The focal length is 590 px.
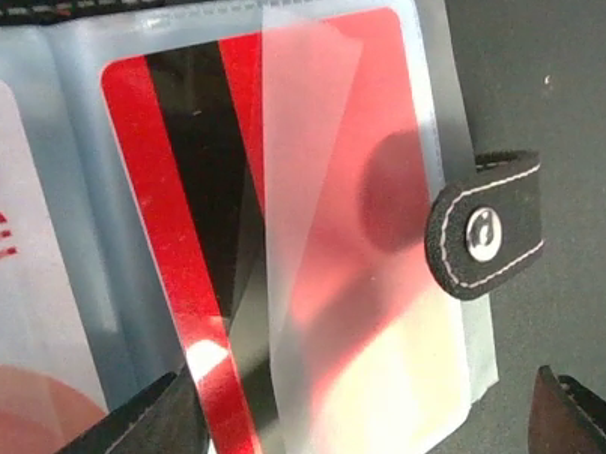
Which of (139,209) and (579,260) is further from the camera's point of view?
(579,260)

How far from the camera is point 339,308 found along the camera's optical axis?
0.347ft

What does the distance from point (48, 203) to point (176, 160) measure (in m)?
0.02

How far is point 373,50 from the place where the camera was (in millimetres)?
101

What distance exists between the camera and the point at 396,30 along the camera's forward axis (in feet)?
0.34

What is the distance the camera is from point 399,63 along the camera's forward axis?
104 millimetres

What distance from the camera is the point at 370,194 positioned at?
10.5cm

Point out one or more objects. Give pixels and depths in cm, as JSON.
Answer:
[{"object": "card holder", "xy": [78, 44], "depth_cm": 7.8}, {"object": "silver snap", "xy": [484, 233], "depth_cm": 10.3}]

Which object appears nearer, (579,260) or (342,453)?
(342,453)

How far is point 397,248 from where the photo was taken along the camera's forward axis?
11.0 centimetres

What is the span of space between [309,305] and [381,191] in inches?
0.95

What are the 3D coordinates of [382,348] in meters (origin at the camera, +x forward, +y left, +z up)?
(0.112, -0.015, -0.023)

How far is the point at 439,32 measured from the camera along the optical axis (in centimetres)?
11.1

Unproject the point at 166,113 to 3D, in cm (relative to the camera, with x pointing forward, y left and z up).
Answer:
(8.5, 1.9, 1.6)

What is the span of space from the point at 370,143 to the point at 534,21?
6.1 cm

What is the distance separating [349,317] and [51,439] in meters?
0.05

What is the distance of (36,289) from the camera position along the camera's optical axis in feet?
0.27

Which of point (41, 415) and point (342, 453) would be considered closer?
point (41, 415)
